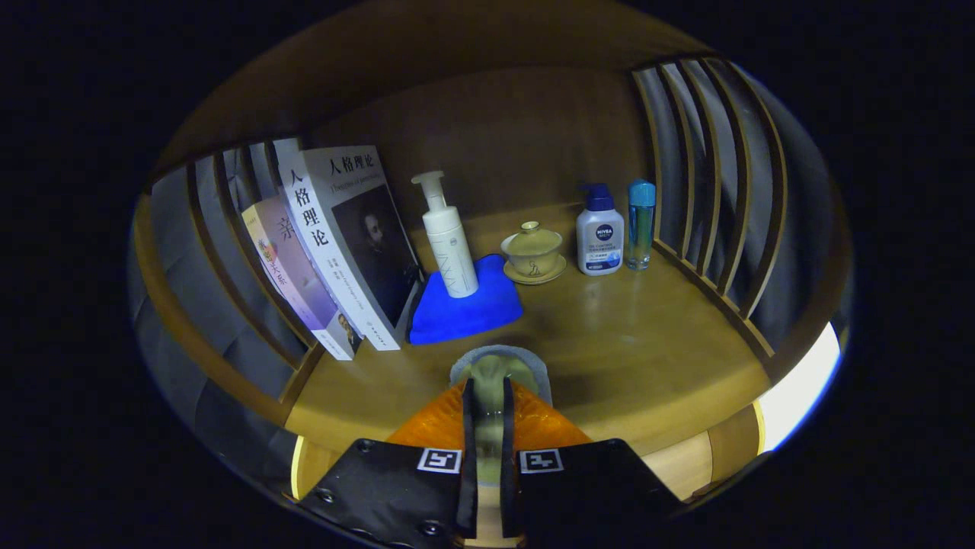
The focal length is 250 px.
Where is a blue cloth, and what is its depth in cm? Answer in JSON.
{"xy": [448, 319], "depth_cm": 26.8}
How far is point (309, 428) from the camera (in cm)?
16.8
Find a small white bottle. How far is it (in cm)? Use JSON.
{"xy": [600, 219], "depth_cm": 26.5}
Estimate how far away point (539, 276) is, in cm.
31.3
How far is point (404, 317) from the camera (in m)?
0.296
